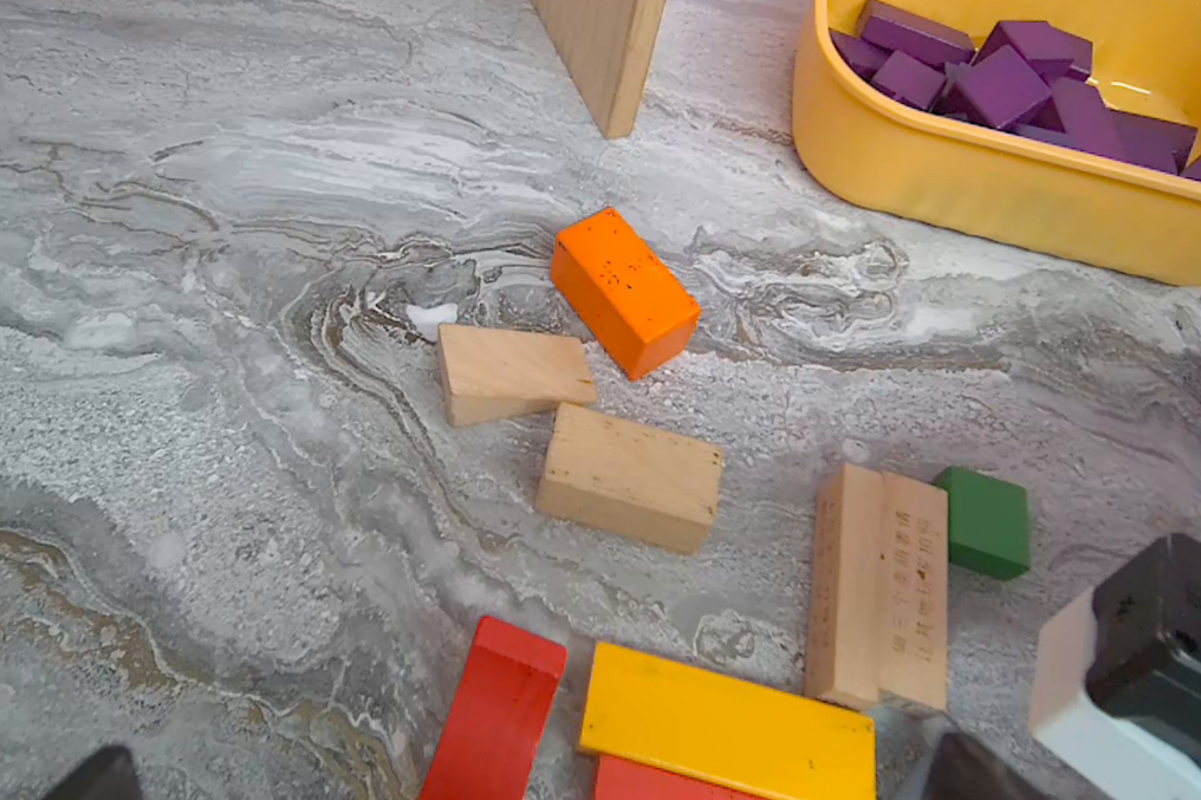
Seen from the camera, does reaching the tan block at pixel (629, 481) from its left put the hand between the purple cube at pixel (896, 28) and the tan block at pixel (629, 481)? no
If the robot grabbed the tan block at pixel (629, 481) when it meant to grab the purple cube at pixel (896, 28), did it err to the right or left? left
Should the photographer's focus distance for the tan block at pixel (629, 481) be set farther or nearer compared with that for the purple cube at pixel (896, 28)? nearer
